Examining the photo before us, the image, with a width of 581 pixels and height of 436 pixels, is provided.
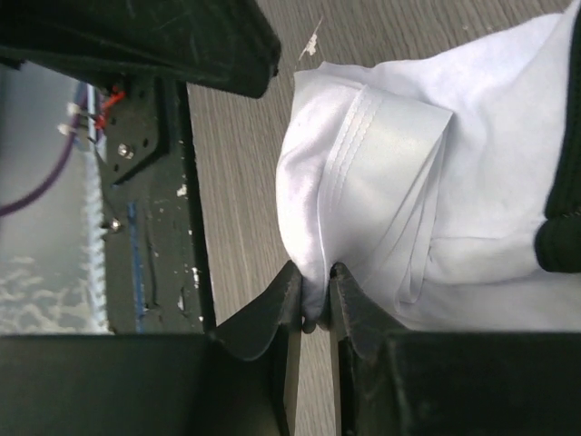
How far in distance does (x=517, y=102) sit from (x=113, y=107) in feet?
0.969

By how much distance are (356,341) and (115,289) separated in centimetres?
25.4

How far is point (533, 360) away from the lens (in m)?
0.031

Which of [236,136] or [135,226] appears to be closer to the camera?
[236,136]

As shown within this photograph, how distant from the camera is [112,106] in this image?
32.0cm

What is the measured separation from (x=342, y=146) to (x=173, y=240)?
0.158 m

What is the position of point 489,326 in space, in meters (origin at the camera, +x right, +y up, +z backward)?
(0.060, -0.033, -0.113)

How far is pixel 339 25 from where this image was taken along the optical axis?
0.623 feet

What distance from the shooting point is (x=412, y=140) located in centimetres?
12.6

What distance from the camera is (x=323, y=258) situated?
127mm

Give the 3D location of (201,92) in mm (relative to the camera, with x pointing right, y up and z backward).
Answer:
(-57, 82, -261)

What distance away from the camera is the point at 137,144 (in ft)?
0.939

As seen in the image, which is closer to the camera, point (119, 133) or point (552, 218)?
point (552, 218)

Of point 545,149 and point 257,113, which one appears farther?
point 257,113

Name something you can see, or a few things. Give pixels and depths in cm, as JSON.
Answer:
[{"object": "white cloth", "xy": [378, 181], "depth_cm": 13.1}]

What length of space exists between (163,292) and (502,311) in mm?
202

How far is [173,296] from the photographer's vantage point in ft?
0.807

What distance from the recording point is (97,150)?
34.0cm
